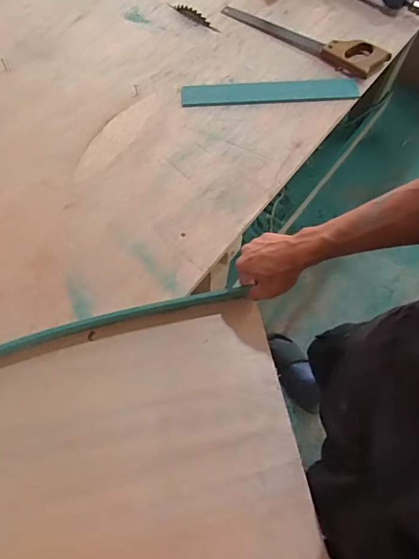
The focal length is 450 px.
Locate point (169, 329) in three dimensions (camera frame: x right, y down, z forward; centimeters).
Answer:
(-6.3, 7.3, 69.2)

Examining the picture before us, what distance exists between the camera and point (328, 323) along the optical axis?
5.122 feet

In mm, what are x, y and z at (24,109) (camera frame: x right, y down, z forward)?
(-382, -352, 870)

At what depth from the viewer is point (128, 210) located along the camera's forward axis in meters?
0.78

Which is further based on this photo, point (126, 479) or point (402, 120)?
point (402, 120)

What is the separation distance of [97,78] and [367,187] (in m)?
1.36

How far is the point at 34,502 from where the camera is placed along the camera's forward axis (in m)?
0.61

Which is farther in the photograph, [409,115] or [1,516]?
[409,115]

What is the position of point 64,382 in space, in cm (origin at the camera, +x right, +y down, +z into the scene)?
(-20.7, 14.3, 64.8)

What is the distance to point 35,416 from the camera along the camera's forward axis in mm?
630

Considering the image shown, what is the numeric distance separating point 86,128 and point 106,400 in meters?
0.54

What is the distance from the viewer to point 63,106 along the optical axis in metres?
0.88

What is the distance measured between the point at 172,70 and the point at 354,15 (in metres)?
0.43

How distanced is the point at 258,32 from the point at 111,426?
84.2cm

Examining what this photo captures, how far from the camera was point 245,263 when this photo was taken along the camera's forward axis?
2.101 ft

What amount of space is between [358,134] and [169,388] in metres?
1.44

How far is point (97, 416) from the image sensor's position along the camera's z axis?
0.64m

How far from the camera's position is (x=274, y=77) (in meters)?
0.91

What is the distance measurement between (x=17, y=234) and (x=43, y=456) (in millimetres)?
361

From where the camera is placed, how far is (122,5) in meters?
1.00

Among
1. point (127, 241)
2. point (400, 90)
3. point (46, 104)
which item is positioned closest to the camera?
point (127, 241)

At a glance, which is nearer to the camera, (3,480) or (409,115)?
(3,480)

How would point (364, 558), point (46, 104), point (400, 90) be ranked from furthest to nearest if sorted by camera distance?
point (400, 90), point (46, 104), point (364, 558)
